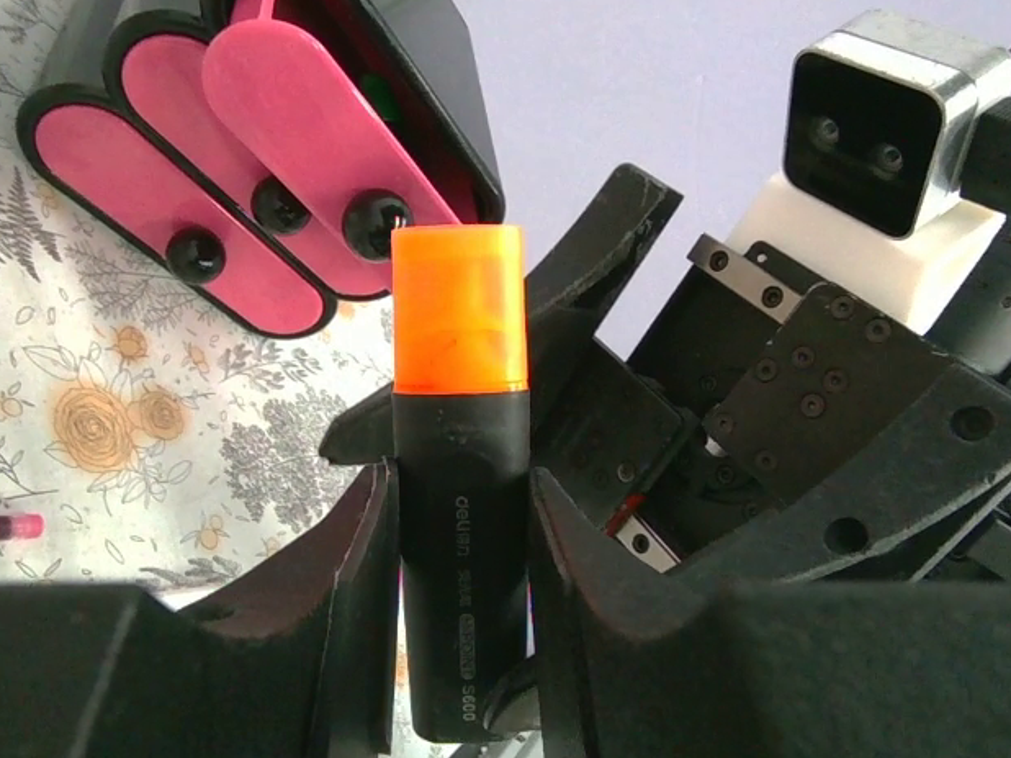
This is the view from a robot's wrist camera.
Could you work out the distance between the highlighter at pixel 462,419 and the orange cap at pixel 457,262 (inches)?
1.2 in.

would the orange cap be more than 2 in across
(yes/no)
No.

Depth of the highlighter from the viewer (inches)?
5.4 in.

